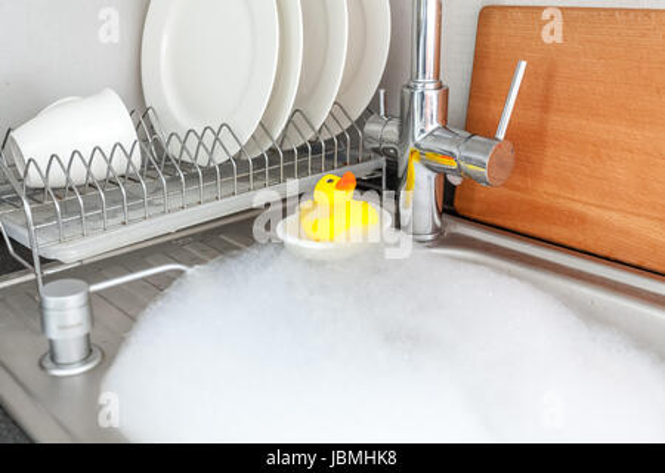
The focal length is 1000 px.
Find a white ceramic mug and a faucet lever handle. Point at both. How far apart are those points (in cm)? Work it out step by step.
White ceramic mug: pixel (74, 138), depth ≈ 88.1 cm
Faucet lever handle: pixel (512, 101), depth ≈ 87.8 cm
Difference across the image ≈ 38.7 cm
Depth difference = 88.1 - 87.8 = 0.3 cm
Straight-line distance = sqrt(difference across the image^2 + depth difference^2) = sqrt(38.7^2 + 0.3^2) = 38.7 cm
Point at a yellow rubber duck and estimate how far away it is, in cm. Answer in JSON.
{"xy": [336, 210], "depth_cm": 89.8}
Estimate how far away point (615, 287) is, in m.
0.888
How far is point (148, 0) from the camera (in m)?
1.037
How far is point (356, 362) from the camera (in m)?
0.791
